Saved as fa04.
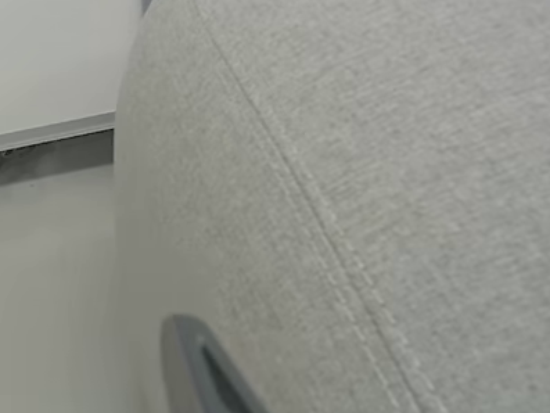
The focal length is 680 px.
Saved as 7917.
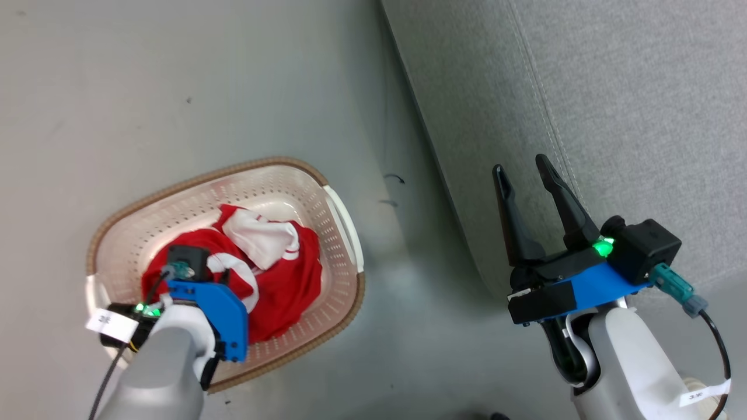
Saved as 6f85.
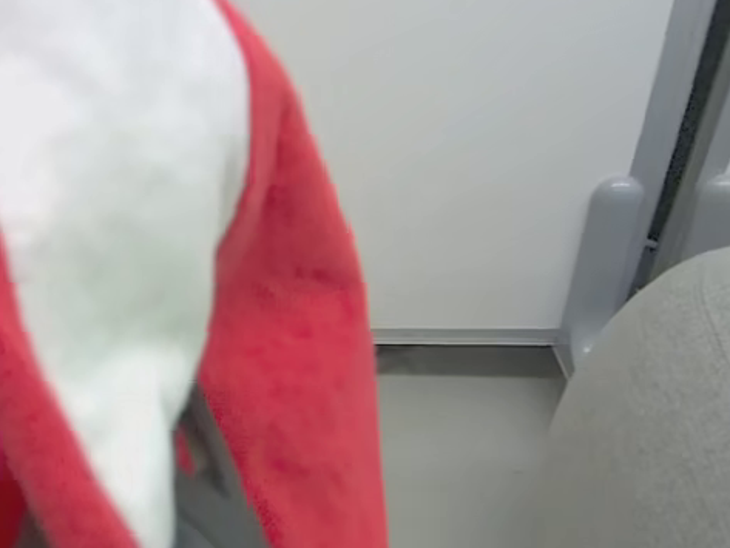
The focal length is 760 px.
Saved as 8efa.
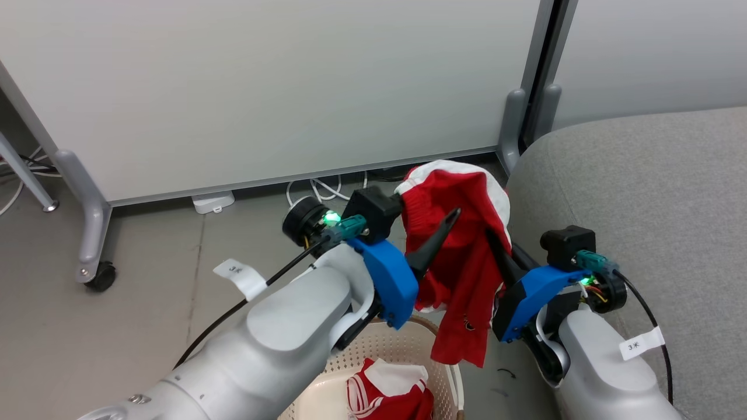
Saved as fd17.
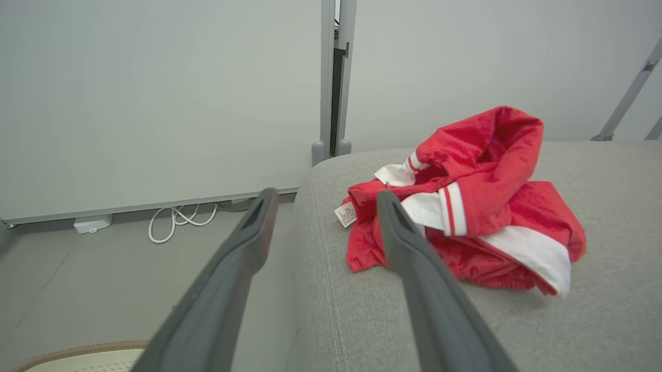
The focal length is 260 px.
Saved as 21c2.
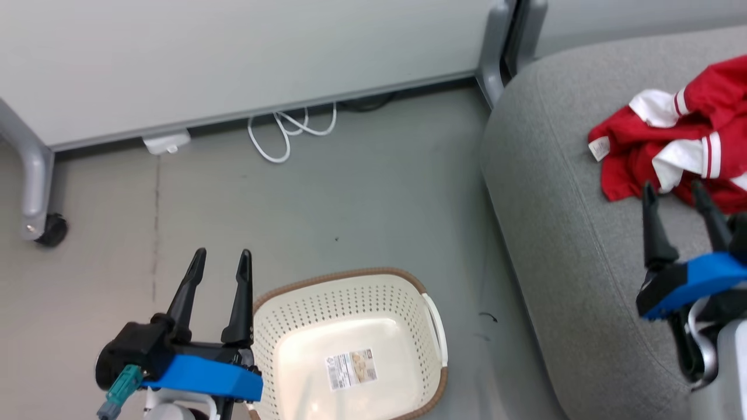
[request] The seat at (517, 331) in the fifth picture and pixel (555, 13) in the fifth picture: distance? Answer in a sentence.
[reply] A straight line from the seat at (517, 331) in the fifth picture to pixel (555, 13) in the fifth picture would be 32.9in long.
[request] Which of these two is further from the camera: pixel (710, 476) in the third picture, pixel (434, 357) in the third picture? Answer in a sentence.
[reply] Out of pixel (710, 476) in the third picture and pixel (434, 357) in the third picture, the one further from the camera is pixel (434, 357) in the third picture.
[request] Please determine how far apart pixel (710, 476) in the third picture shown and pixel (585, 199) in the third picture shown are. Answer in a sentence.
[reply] From pixel (710, 476) in the third picture shown to pixel (585, 199) in the third picture shown it is 16.1in.
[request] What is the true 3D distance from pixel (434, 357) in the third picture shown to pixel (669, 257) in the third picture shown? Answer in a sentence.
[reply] A straight line from pixel (434, 357) in the third picture shown to pixel (669, 257) in the third picture shown would be 9.8in long.
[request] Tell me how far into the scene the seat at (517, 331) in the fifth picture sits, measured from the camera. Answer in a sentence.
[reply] In camera coordinates, the seat at (517, 331) in the fifth picture has a depth of 8.2in.
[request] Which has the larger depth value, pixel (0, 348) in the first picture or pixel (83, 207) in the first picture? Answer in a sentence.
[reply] Comparing how far pixel (0, 348) in the first picture and pixel (83, 207) in the first picture are from the camera, the farther is pixel (83, 207) in the first picture.
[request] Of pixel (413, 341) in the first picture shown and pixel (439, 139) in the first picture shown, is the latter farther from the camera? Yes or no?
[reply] Yes.
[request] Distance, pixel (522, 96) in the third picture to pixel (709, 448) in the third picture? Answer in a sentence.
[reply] The 3D distance between pixel (522, 96) in the third picture and pixel (709, 448) in the third picture comes to 14.9in.
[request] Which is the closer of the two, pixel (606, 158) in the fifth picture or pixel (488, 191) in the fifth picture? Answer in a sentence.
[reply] Out of pixel (606, 158) in the fifth picture and pixel (488, 191) in the fifth picture, closest to the camera is pixel (488, 191) in the fifth picture.
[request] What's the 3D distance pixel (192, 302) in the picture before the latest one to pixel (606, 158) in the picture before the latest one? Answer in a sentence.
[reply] The distance from pixel (192, 302) in the picture before the latest one to pixel (606, 158) in the picture before the latest one is 27.4in.
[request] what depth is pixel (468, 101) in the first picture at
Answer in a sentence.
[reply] The range from the camera to pixel (468, 101) in the first picture is 9.2in.
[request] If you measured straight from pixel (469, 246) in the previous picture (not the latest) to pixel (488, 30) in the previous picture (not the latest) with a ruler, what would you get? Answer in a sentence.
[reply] Pixel (469, 246) in the previous picture (not the latest) and pixel (488, 30) in the previous picture (not the latest) are 26.2in apart.
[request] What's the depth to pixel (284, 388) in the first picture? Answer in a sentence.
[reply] Pixel (284, 388) in the first picture sits 7.8in from the camera.
